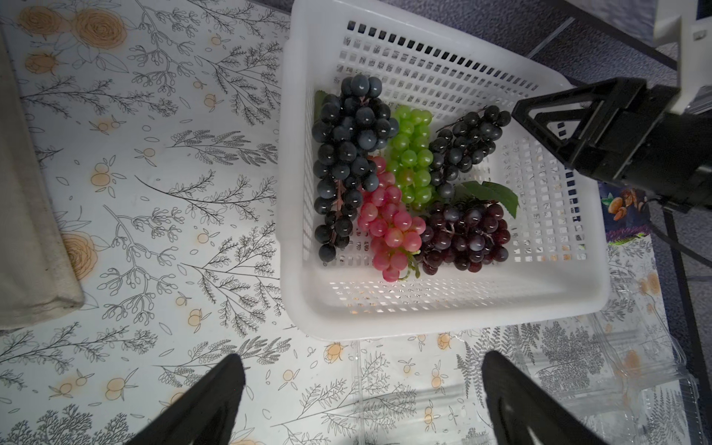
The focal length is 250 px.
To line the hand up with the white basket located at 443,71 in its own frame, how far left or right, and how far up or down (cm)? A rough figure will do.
You'd move 10cm right and 10cm up.
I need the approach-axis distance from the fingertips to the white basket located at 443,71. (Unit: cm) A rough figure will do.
26cm from the fingertips.
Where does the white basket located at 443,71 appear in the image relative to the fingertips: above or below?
The white basket located at 443,71 appears above the fingertips in the image.
